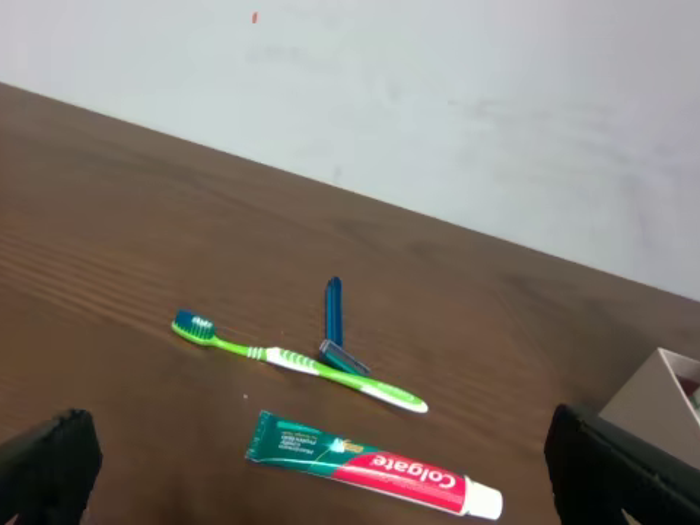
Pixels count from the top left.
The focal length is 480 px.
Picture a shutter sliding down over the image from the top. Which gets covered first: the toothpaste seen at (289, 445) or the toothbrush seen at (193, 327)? the toothbrush
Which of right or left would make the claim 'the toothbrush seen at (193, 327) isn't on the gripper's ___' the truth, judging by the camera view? right
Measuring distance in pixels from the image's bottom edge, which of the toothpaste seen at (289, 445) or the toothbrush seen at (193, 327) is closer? the toothpaste
